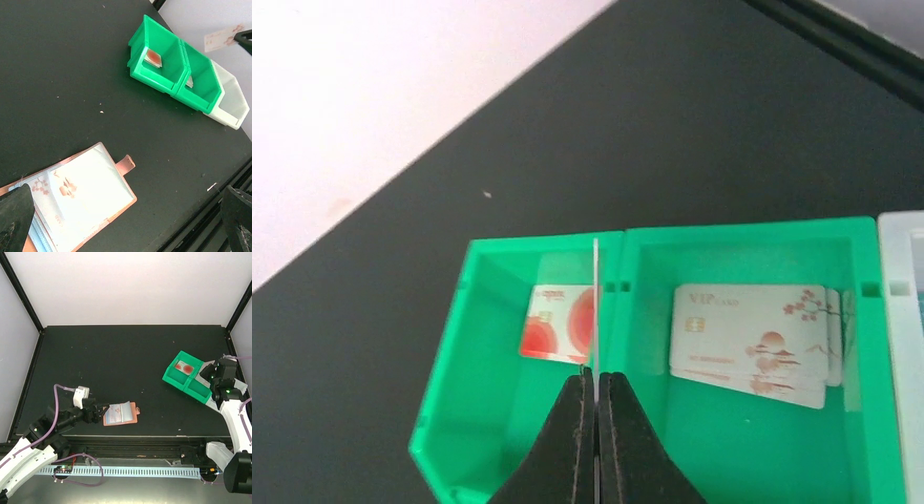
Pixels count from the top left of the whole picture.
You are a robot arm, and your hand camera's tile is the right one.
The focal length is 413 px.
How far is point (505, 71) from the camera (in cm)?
50.0
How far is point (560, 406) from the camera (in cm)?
7.5
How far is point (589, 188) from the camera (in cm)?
37.4
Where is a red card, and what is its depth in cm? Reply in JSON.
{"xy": [556, 324], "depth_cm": 31.4}
